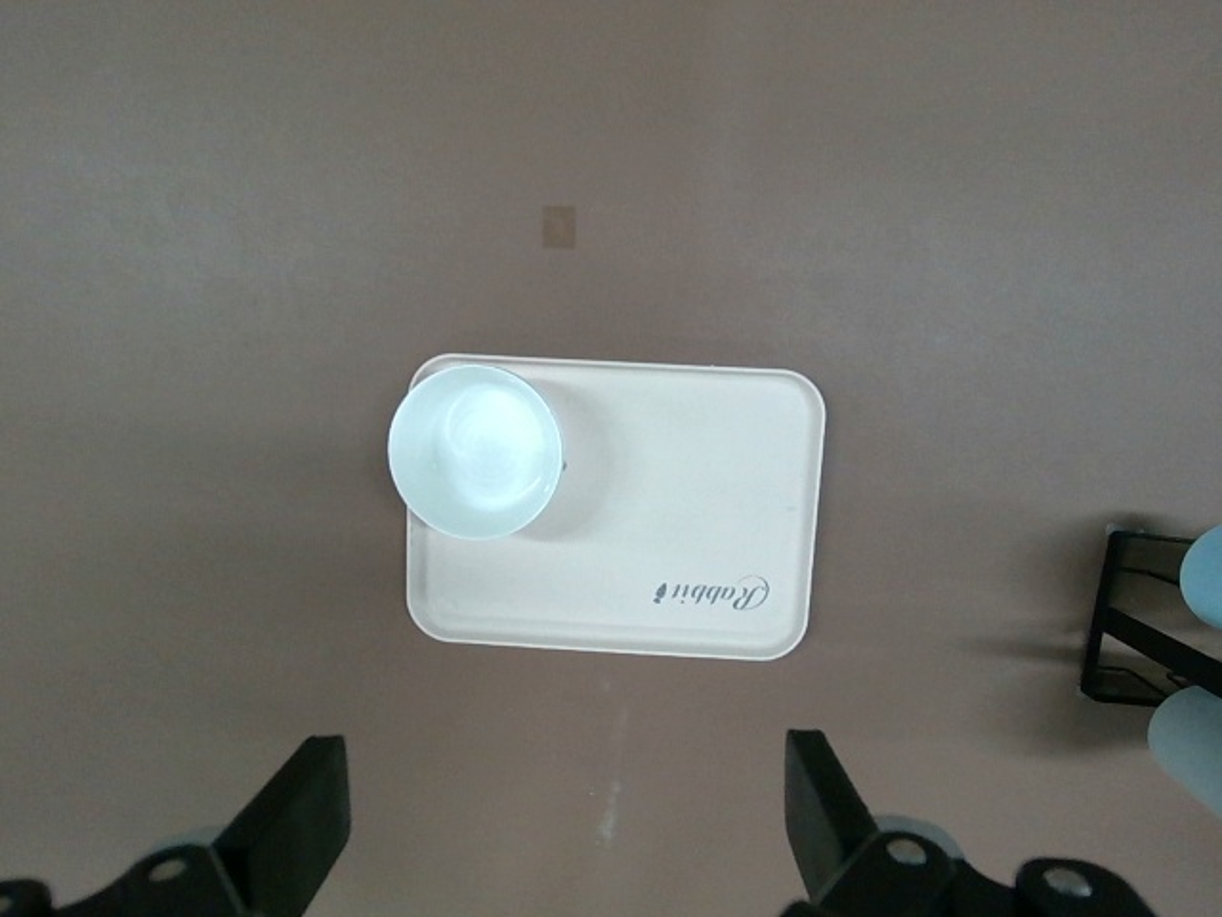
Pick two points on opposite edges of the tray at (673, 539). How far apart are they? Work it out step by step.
Actual span: about 22.2 cm
Edges: (607, 651), (620, 363)
Apparent span = sqrt((620 - 607)^2 + (651 - 363)^2) = 288 px
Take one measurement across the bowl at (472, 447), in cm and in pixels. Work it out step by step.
Actual span: about 12.0 cm
Edges: (475, 365), (475, 537)
Apparent span = 537 - 365 = 172 px
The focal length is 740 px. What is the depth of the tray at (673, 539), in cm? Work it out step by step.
Depth = focal length * actual span / apparent span = 740 * 22.2 / 288 = 57.0 cm
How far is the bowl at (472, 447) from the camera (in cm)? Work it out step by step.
Depth = focal length * actual span / apparent span = 740 * 12.0 / 172 = 51.6 cm
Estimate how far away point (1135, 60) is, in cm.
50.5
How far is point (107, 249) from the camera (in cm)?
55.1
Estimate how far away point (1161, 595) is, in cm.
55.2
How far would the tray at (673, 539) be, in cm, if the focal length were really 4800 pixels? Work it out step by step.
Depth = focal length * actual span / apparent span = 4800 * 22.2 / 288 = 370.0 cm
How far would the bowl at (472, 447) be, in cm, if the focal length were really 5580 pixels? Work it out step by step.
Depth = focal length * actual span / apparent span = 5580 * 12.0 / 172 = 389.3 cm
